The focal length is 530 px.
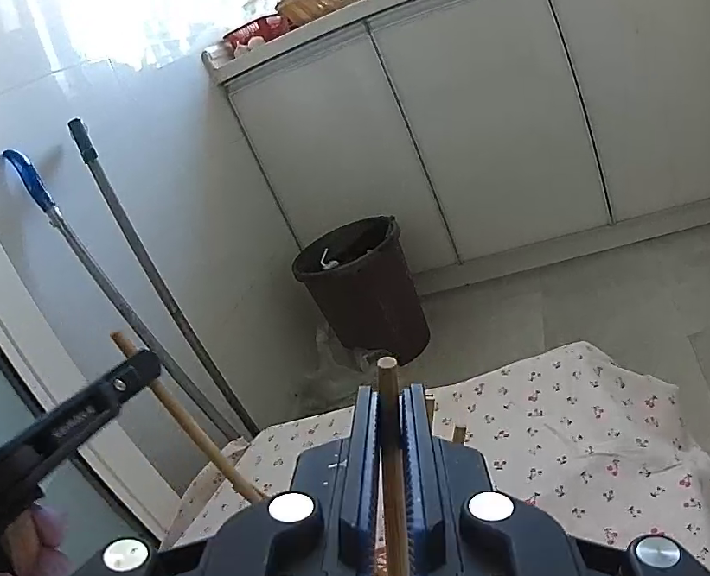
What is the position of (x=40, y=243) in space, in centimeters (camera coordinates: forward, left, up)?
(69.5, 47.2, 6.3)

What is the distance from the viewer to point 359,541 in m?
0.074

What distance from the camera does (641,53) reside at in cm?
95.2

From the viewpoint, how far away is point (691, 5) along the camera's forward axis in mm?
858

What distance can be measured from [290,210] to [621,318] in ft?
2.799

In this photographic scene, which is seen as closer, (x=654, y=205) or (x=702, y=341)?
(x=702, y=341)

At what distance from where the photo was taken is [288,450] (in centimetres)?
69.9

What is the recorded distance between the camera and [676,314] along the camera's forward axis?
94.1 cm

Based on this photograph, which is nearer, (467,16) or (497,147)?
(467,16)

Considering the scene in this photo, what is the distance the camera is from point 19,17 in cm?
68.5

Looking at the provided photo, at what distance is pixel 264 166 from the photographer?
4.354ft

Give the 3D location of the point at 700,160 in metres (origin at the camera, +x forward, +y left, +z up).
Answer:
(1.034, -0.808, 0.299)

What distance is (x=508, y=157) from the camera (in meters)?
1.163

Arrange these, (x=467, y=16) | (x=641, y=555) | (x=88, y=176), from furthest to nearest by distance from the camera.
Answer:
(x=467, y=16) > (x=88, y=176) > (x=641, y=555)

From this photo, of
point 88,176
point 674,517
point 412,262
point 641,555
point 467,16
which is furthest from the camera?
point 412,262

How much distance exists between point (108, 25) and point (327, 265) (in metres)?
0.735

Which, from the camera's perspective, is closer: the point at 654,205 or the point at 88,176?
the point at 88,176

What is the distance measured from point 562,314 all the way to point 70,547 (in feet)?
3.412

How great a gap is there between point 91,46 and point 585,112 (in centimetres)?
104.1

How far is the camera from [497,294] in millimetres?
1314

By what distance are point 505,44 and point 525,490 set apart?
0.924 m

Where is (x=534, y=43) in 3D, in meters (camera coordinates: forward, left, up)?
(1.011, -0.378, 0.525)

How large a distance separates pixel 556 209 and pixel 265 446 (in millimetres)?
875
